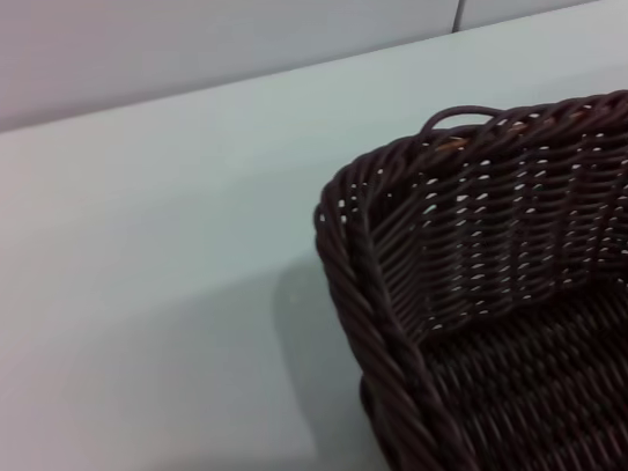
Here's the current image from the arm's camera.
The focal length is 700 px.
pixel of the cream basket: No cream basket in this image.
foreground pick, the brown basket at pixel (502, 250) vs pixel (41, 28): brown basket at pixel (502, 250)
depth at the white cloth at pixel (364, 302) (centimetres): Not in this picture.
pixel (248, 450) depth value (centimetres): 32.7
pixel (249, 396) distance from viewpoint (centimetres): 34.3
